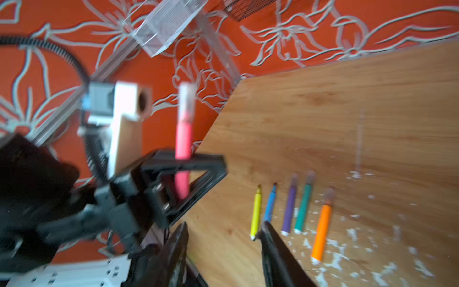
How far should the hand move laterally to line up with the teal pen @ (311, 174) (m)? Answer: Approximately 0.208 m right.
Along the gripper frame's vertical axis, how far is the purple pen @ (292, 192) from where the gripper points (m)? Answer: Shift 0.185 m down.
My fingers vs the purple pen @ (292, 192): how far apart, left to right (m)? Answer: For the purple pen @ (292, 192): 0.162 m right.
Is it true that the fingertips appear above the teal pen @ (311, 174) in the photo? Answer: No.
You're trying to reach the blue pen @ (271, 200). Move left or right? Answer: I'd say right.
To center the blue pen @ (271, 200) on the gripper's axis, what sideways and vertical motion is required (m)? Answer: You'd move 0.119 m right and 0.215 m down.
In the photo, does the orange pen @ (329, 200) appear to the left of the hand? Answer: no
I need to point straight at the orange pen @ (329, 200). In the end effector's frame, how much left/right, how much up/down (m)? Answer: It's 0.216 m right and 0.164 m down.
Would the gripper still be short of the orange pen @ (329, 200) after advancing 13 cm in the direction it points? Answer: yes
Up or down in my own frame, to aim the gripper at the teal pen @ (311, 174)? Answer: Move down.
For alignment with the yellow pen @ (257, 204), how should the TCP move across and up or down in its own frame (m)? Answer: Shift 0.087 m right and 0.233 m down.
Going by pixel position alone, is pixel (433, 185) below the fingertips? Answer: No.
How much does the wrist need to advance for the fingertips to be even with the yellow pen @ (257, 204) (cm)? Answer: Around 22.8 cm to go.
